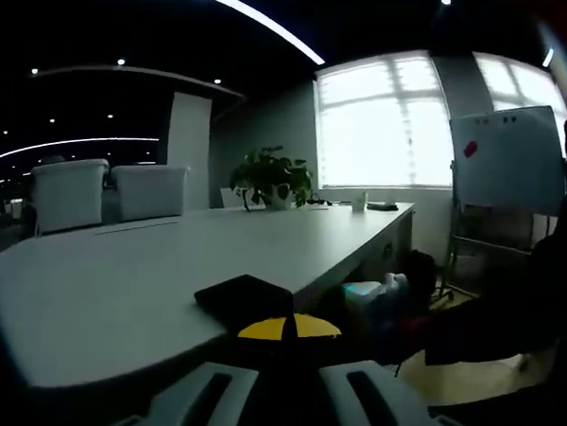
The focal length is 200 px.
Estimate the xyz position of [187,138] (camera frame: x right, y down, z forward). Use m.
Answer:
(-1.744, -1.342, 3.108)

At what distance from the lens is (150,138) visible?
3.92 meters

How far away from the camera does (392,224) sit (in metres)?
0.46

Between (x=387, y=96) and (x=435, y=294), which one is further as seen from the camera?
(x=387, y=96)

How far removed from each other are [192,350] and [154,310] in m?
0.06

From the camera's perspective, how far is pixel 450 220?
5.084ft

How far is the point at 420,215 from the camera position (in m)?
1.79

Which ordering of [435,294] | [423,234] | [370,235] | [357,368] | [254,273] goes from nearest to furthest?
1. [357,368]
2. [254,273]
3. [370,235]
4. [435,294]
5. [423,234]

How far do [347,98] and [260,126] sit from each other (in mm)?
1713

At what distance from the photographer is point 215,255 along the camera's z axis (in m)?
0.25

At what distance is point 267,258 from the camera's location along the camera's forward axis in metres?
0.23

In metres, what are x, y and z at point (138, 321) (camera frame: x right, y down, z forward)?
(-0.096, 0.070, 0.089)

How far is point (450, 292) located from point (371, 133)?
201.8 cm

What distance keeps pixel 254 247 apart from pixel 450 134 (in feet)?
7.96

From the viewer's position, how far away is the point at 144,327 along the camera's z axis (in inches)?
3.33

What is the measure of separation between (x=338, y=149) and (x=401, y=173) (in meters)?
0.92

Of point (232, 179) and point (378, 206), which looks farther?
point (232, 179)

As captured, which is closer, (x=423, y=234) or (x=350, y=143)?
(x=423, y=234)

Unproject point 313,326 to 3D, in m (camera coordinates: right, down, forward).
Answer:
(0.014, 0.053, 0.081)

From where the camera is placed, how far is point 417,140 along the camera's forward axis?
1.79 m

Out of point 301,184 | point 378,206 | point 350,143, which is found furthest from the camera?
point 350,143

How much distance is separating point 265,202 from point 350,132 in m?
2.00

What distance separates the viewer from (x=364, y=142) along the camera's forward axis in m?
2.28
